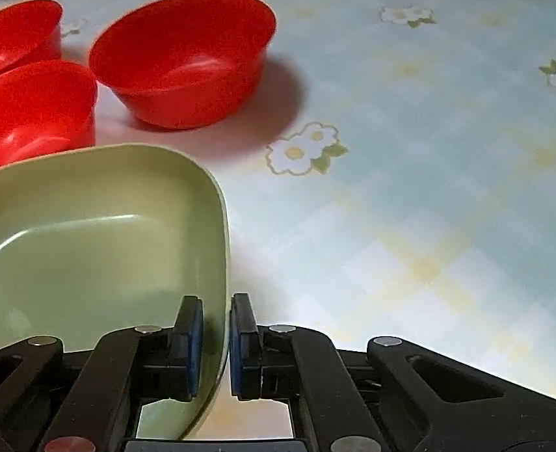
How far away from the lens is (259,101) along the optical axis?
30.6cm

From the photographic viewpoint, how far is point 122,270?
184 millimetres

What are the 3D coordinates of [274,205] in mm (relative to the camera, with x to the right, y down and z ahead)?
(-2, -11, 255)

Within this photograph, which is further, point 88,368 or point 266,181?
point 266,181

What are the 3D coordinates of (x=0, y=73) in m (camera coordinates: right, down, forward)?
(-0.188, -0.104, 0.284)

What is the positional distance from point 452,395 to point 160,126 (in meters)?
0.25

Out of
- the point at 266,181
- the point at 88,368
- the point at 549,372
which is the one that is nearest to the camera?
the point at 88,368

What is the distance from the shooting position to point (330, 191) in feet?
0.84

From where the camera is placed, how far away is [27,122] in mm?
292

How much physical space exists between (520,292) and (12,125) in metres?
0.32

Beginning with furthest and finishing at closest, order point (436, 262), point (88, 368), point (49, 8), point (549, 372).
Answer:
point (49, 8), point (436, 262), point (549, 372), point (88, 368)

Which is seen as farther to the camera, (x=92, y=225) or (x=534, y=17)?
(x=534, y=17)

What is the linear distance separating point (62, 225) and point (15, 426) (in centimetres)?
14.6

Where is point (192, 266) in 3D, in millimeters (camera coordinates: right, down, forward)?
(-32, 15, 180)

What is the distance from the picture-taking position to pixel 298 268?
230mm

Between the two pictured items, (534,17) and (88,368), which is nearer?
(88,368)

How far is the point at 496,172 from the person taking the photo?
25.3 centimetres

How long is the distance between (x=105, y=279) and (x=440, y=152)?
0.19 m

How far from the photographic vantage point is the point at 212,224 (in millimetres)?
176

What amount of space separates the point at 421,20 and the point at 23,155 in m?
0.32

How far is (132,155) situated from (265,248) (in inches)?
3.25

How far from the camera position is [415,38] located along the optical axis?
1.102 feet

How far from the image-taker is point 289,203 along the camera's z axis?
0.25 meters
